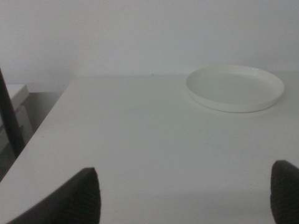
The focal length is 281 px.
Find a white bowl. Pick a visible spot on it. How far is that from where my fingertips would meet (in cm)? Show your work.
Where the fingertips would meet: pixel (190, 181), depth: about 11.9 cm
White bowl: pixel (235, 88), depth: about 56.1 cm
Forward = object depth - fingertip depth = 56.1 - 11.9 = 44.2 cm
Right of the fingertips: about 10.2 cm
Down from the fingertips: about -7.8 cm
Total distance = sqrt(forward^2 + right^2 + down^2) = sqrt(44.2^2 + 10.2^2 + (-7.8)^2) = 46.0 cm
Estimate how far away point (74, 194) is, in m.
0.092
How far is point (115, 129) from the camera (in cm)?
45.1
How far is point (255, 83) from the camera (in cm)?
58.2
